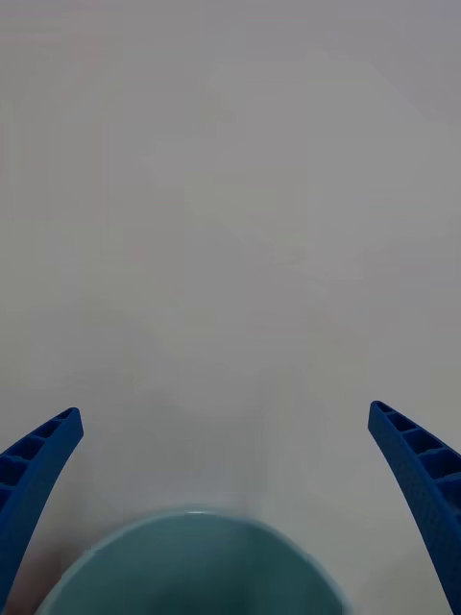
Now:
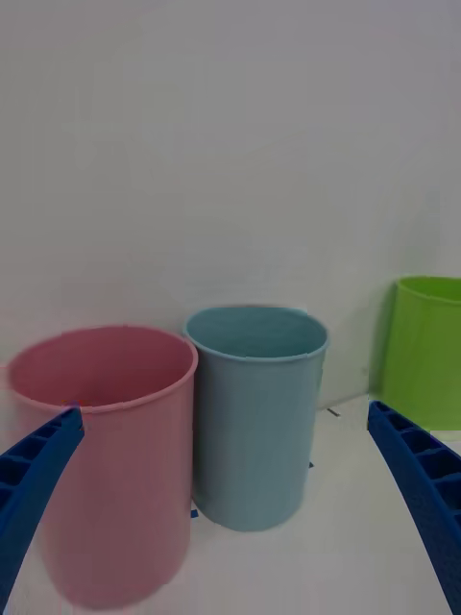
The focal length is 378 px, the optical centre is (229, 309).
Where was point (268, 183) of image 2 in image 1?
[307, 296]
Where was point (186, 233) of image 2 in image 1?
[117, 381]
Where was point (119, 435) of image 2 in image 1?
out of view
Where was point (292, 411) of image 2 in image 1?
out of view
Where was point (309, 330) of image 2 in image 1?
out of view
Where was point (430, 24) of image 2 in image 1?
out of view
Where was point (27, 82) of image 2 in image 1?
out of view
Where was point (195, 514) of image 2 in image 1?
out of view
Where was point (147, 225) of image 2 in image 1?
[29, 363]
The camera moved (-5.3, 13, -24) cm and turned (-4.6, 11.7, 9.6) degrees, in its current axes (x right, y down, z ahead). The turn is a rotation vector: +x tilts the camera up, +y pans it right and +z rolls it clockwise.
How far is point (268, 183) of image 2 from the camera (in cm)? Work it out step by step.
Same point in image 1: (307, 296)
Lens distortion: small
Without the rotation = (307, 296) rotated by (4.6, -11.7, -9.6) degrees = (224, 260)
Parallax in y = 260 - 183 = 77 px
Pixels from centre = 260 - 309 = -49 px
Depth = (focal length · move down - pixels from centre · move ahead) / parallax = (378 · 13 - (-49) · (-24)) / 77 = (4914 - 1176) / 77 = 3738 / 77 = 48.5 cm
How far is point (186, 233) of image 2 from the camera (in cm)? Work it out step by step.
Same point in image 1: (117, 381)
Lens distortion: small
Without the rotation = (117, 381) rotated by (4.6, -11.7, -9.6) degrees = (42, 380)
Parallax in y = 380 - 233 = 147 px
Pixels from centre = 380 - 309 = 71 px
Depth = (focal length · move down - pixels from centre · move ahead) / parallax = (378 · 13 - 71 · (-24)) / 147 = (4914 - (-1704)) / 147 = 6618 / 147 = 45.0 cm
